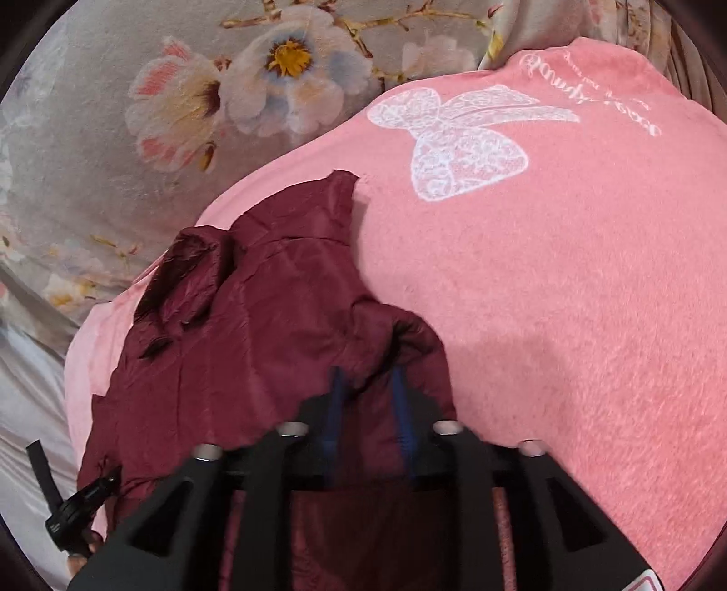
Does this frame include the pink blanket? yes
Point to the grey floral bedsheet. (227, 91)
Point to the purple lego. no purple lego in view
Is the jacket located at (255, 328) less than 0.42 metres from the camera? yes
